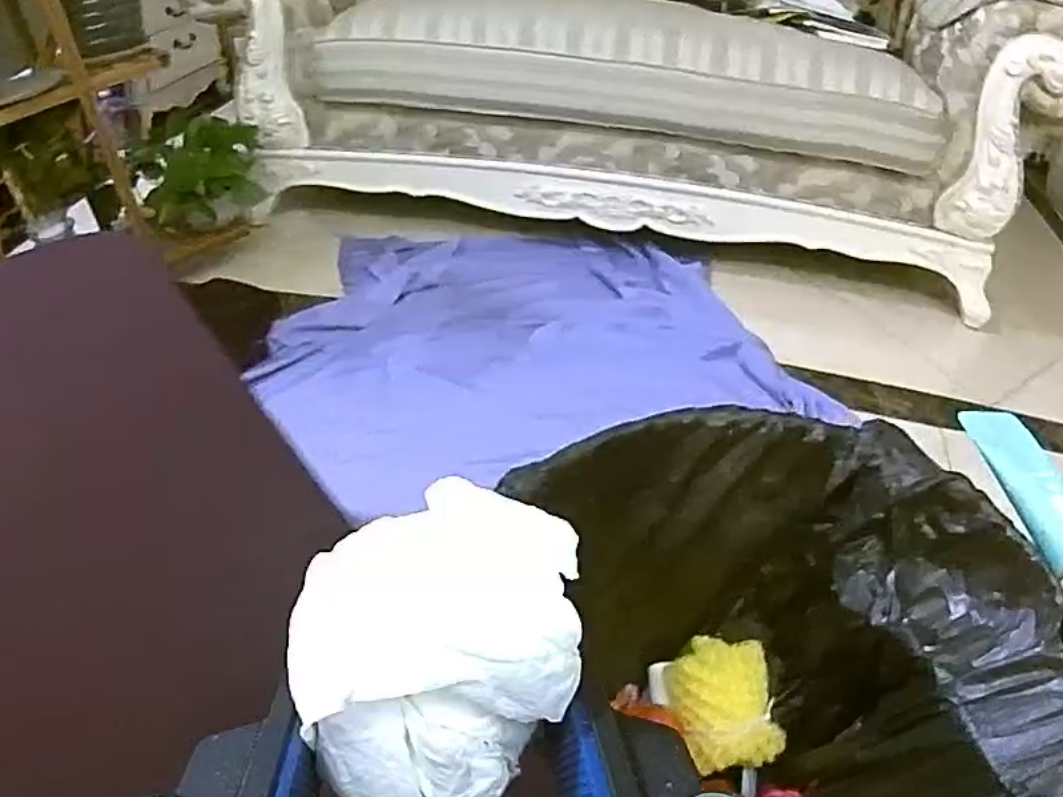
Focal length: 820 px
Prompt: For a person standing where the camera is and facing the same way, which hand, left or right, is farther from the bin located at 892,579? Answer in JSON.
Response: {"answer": "left"}

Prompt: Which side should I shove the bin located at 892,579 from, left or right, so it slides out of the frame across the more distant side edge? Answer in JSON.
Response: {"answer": "right"}

